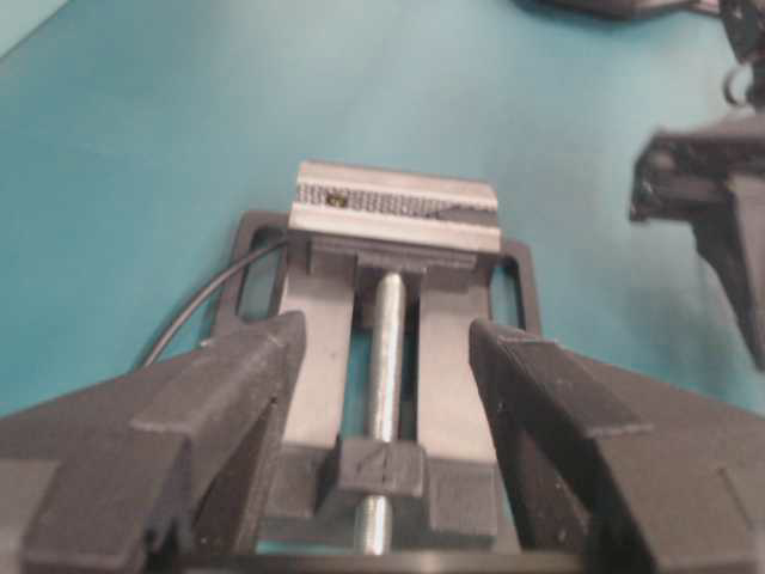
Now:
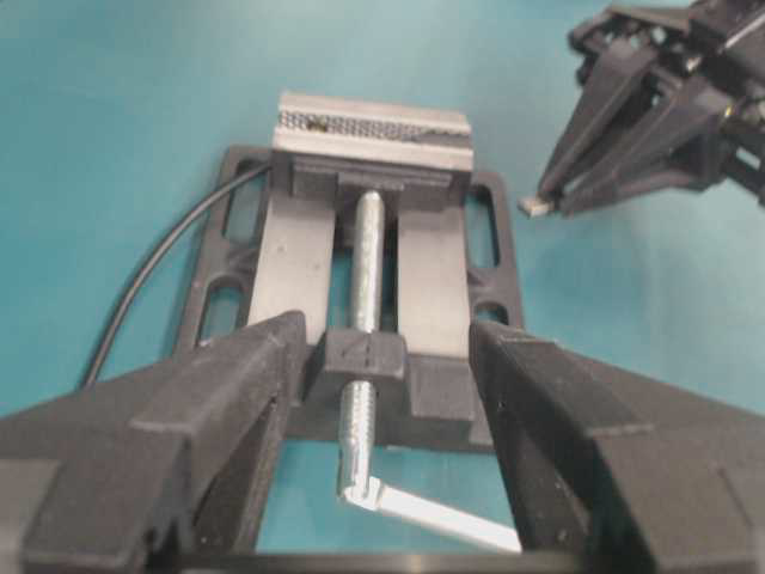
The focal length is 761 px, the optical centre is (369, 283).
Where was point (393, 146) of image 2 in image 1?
[416, 224]
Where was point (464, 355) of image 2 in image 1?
[486, 459]
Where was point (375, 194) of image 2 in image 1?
[396, 277]
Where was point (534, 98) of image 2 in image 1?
[564, 158]
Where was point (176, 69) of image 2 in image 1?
[193, 126]
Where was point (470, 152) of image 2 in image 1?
[497, 231]
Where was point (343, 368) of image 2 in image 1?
[358, 485]
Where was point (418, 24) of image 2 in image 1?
[444, 75]
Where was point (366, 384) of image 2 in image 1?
[382, 500]
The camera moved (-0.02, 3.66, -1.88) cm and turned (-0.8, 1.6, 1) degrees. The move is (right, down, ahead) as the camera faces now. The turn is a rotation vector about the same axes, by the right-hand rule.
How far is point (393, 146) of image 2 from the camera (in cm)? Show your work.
Match in image 1: (416, 224)
Lens distortion: small
Without the rotation = (416, 224) rotated by (0.8, -1.6, -1) degrees = (394, 213)
Shift in y = 213 - 146 = 67 px
Pixels from centre = 213 - 283 = -70 px
Depth = (focal length * move down - pixels from centre * move ahead) / shift = (761 * 3.66 - (-70) * (-1.88)) / 67 = (2785.26 - 131.6) / 67 = 2653.66 / 67 = 39.6 cm
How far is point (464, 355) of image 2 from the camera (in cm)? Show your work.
Match in image 1: (486, 459)
Lens distortion: small
Without the rotation = (486, 459) rotated by (0.8, -1.6, -1) degrees = (467, 445)
Shift in y = 445 - 355 = 90 px
Pixels from centre = 445 - 283 = 162 px
Depth = (focal length * move down - pixels from centre * move ahead) / shift = (761 * 3.66 - 162 * (-1.88)) / 90 = (2785.26 - (-304.56)) / 90 = 3089.82 / 90 = 34.3 cm
